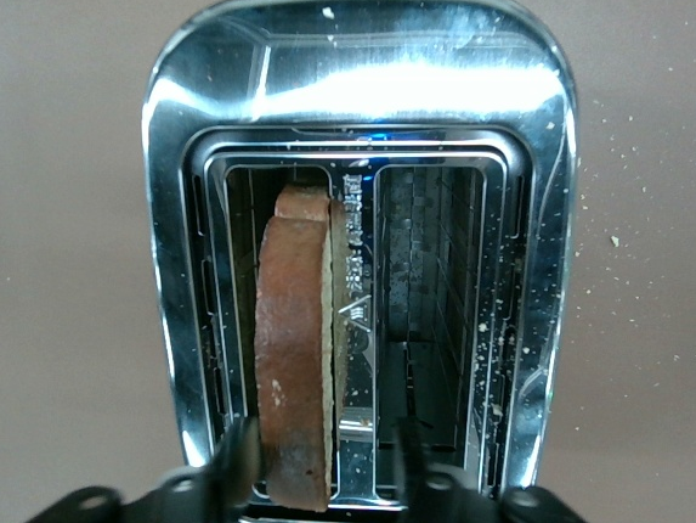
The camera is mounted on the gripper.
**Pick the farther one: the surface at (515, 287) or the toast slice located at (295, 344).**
The surface at (515, 287)

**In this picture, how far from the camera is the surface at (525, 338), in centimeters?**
About 17.0 centimeters

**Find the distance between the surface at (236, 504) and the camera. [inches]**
About 5.6 inches

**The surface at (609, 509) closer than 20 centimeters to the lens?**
No

